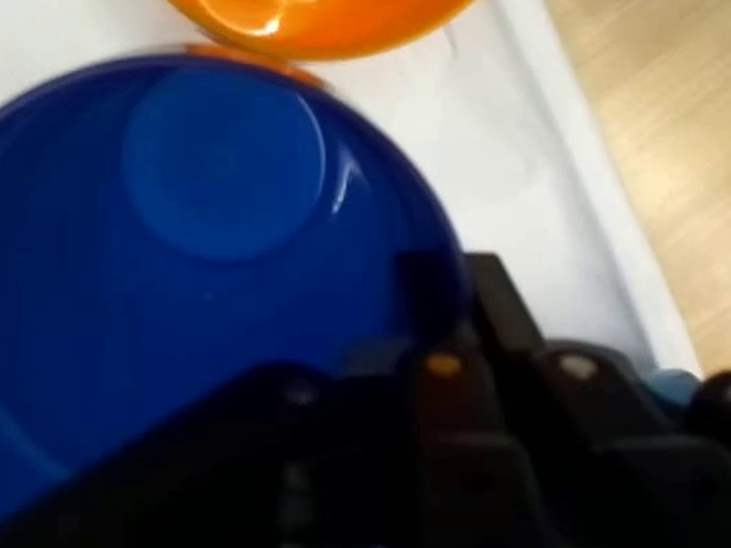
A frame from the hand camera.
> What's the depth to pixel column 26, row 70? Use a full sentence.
From the viewpoint of this photo, pixel column 26, row 70 is 0.337 metres away.
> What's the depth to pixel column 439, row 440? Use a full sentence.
From the viewpoint of this photo, pixel column 439, row 440 is 0.105 metres away.
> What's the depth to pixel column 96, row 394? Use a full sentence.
From the viewpoint of this photo, pixel column 96, row 394 is 0.206 metres away.
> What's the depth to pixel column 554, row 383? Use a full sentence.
From the viewpoint of this photo, pixel column 554, row 383 is 0.127 metres away.
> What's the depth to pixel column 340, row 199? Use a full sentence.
From the viewpoint of this photo, pixel column 340, row 199 is 0.214 metres away.
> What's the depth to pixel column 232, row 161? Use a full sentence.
From the viewpoint of this photo, pixel column 232, row 161 is 0.212 metres away.
